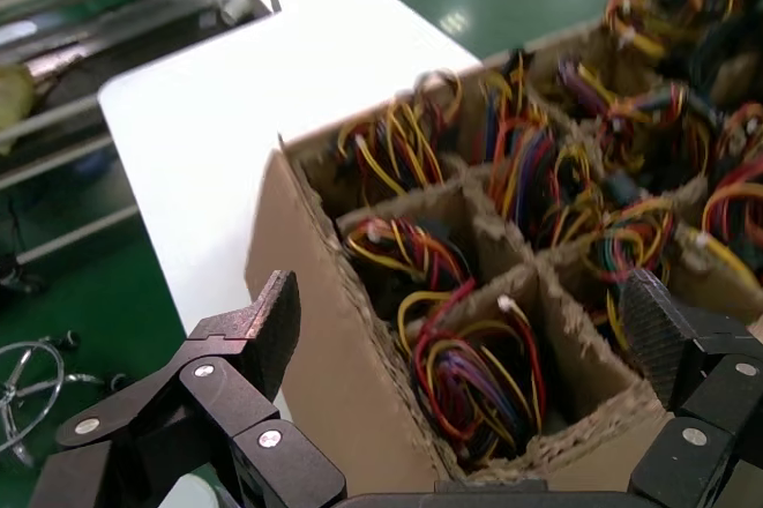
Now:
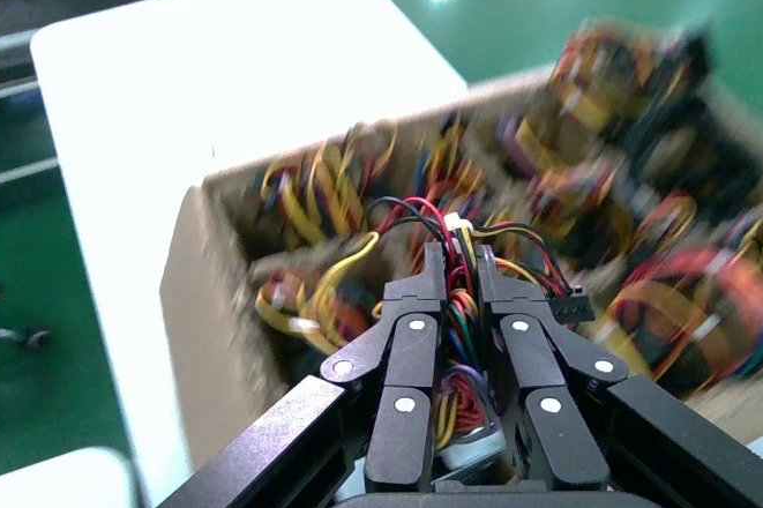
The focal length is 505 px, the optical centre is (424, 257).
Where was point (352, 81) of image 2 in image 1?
[393, 88]
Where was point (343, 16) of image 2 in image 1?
[377, 32]
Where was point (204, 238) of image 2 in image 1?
[293, 194]
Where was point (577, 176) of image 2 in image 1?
[646, 99]
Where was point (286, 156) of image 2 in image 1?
[356, 118]
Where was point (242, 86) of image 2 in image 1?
[291, 106]
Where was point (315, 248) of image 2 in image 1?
[396, 199]
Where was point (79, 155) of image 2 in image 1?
[149, 185]
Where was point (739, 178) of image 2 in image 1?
out of view
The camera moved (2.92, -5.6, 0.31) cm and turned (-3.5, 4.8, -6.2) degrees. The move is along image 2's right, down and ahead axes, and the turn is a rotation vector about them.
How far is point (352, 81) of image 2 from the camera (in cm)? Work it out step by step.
Match in image 1: (393, 88)
Lens distortion: small
With the camera's turn undone = (393, 88) rotated by (3.5, -4.8, 6.2) degrees = (370, 47)
Shift in y = 47 - 81 = -34 px
Pixels from centre = 47 - 257 = -210 px
Depth = (focal length · move down - pixels from centre · move ahead) / shift = (505 · (-5.6) - (-210) · 0.31) / (-34) = (-2828 - (-65.1)) / (-34) = -2762.9 / (-34) = 81.3 cm
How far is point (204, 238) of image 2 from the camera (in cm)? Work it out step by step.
Match in image 1: (293, 194)
Lens distortion: small
With the camera's turn undone = (293, 194) rotated by (3.5, -4.8, 6.2) degrees = (255, 144)
Shift in y = 144 - 238 = -94 px
Pixels from centre = 144 - 257 = -113 px
Depth = (focal length · move down - pixels from centre · move ahead) / shift = (505 · (-5.6) - (-113) · 0.31) / (-94) = (-2828 - (-35.03)) / (-94) = -2792.97 / (-94) = 29.7 cm
